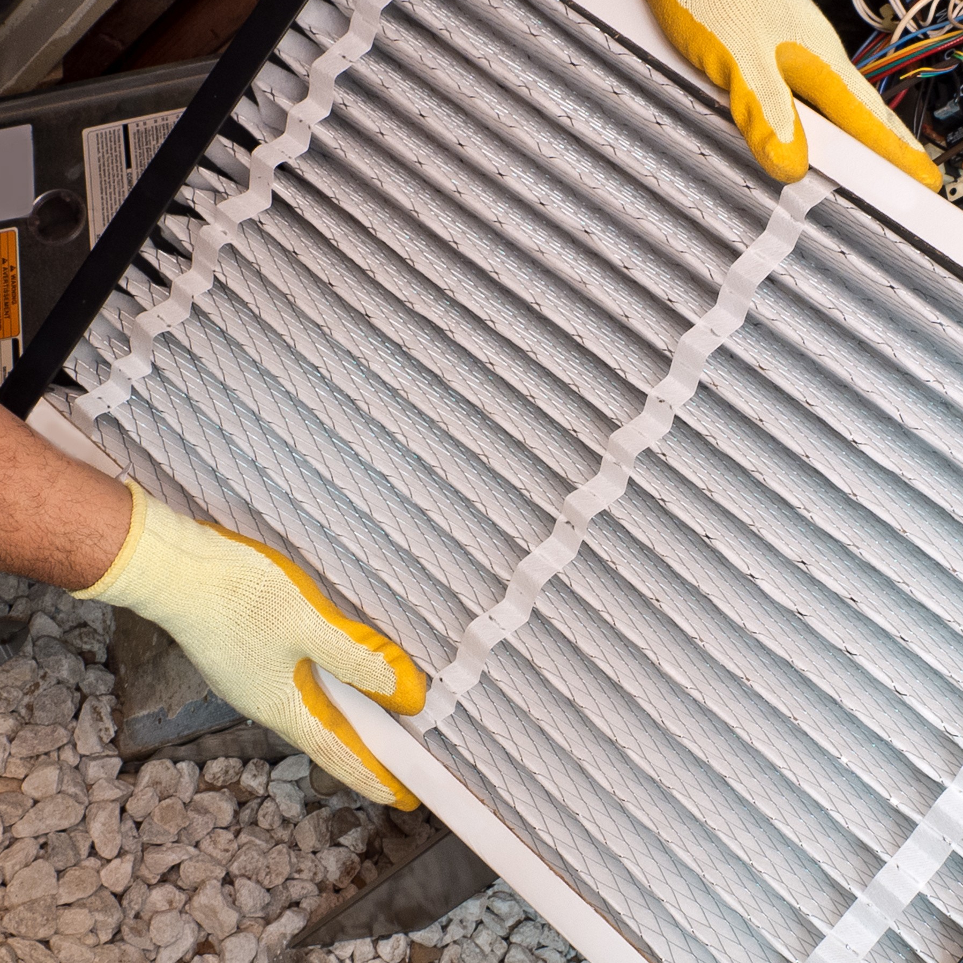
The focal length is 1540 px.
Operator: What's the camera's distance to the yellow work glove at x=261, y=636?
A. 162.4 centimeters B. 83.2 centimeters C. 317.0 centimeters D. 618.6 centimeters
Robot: B
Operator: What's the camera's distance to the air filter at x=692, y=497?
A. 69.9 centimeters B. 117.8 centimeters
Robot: A
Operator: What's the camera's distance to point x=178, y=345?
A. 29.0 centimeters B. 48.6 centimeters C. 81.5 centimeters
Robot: C
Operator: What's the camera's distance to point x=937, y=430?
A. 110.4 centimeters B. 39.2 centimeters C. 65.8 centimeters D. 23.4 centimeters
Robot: C
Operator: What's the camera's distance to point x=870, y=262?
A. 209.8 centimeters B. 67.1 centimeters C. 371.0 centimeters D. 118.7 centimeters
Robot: B
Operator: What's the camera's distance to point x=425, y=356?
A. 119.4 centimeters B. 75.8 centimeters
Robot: B
